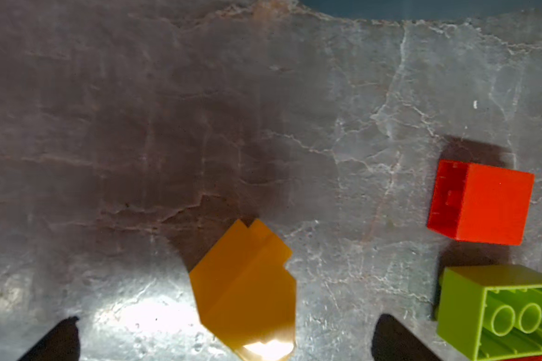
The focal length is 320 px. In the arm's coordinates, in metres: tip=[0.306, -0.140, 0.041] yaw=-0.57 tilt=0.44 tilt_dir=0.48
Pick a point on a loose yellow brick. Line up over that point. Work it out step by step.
Loose yellow brick: pixel (243, 293)
Spot straight below the gripper: (222, 331)
Error right in the picture ≈ 0.007 m
Error up in the picture ≈ 0.010 m
Picture right, in the arm's axes = (cos(yaw), sin(yaw)) = (cos(-0.57), sin(-0.57)) = (0.842, -0.540)
Picture up, in the arm's axes = (-sin(yaw), cos(yaw)) = (0.540, 0.842)
Move = error right * picture right + error up * picture up = 0.007 * (0.842, -0.540) + 0.010 * (0.540, 0.842) = (0.011, 0.005) m
New position = tip + move = (0.306, -0.140) + (0.011, 0.005) = (0.317, -0.135) m
Length of the move = sqrt(0.011^2 + 0.005^2) = 0.012 m
Already lined up (within 0.02 m)? 0.012 < 0.02, so yes
